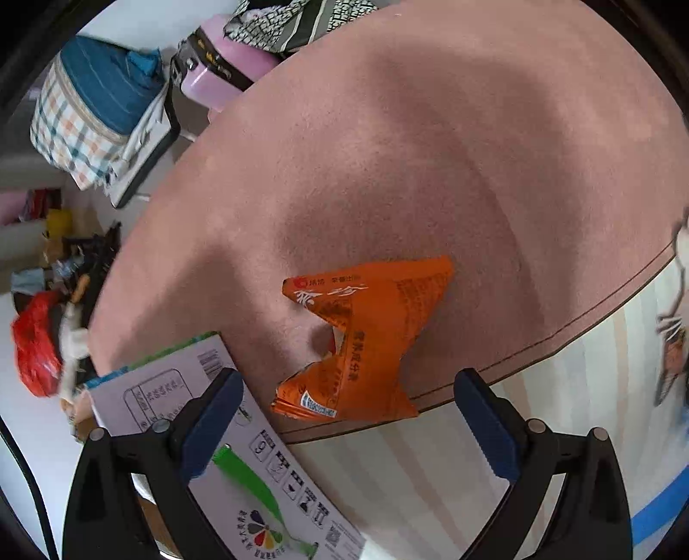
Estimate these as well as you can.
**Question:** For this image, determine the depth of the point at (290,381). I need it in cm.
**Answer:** 12.2 cm.

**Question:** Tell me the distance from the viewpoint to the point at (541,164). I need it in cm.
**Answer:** 10.0 cm.

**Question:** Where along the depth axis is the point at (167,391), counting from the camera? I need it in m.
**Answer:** 0.115 m.

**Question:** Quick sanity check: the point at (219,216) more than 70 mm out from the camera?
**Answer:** Yes.

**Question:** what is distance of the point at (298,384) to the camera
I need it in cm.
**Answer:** 11.7 cm.

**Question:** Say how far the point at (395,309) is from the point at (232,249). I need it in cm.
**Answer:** 11.7 cm.

